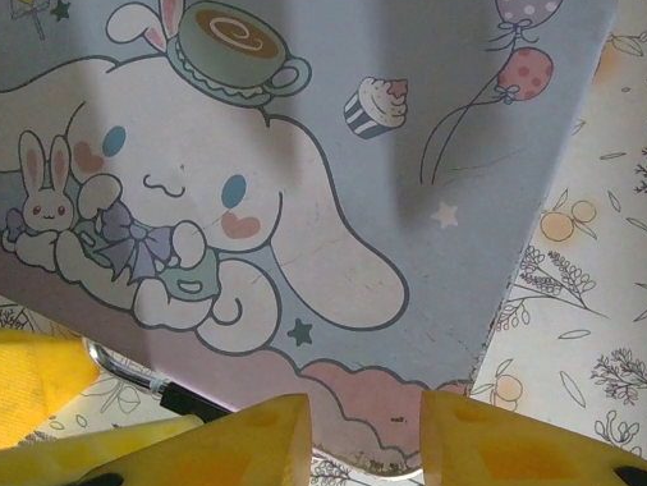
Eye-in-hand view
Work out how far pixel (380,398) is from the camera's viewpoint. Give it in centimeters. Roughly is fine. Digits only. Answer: 10
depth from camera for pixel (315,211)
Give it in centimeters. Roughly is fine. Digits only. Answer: 11
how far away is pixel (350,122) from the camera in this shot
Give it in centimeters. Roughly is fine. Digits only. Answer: 11
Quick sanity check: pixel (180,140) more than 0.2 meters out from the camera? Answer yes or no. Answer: No.
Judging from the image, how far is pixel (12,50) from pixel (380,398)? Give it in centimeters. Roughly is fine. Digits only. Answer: 13
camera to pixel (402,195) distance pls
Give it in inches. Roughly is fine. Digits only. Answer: 4
